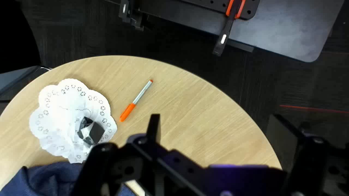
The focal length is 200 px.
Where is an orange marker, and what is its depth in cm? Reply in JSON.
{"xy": [135, 100], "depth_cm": 50.3}
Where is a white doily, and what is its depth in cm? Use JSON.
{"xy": [54, 108], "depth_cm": 52.4}
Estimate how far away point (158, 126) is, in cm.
13.7
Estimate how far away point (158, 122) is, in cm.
14.1
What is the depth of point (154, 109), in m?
0.516
